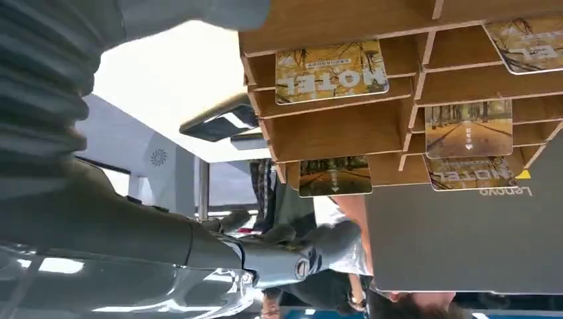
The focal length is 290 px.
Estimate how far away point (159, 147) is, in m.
1.624
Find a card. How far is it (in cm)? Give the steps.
Position in the image: (334, 71)
Opposite edges: (276, 78), (384, 65)
Size in pixels = √((384 − 276)² + (78 − 65)²) = 109 px
Actual size ≈ 5.5 cm
Depth = focal length × actual size ÷ size in pixels = 290 × 5.5 ÷ 109 = 14.6 cm
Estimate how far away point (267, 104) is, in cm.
20.3
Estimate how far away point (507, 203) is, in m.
0.345
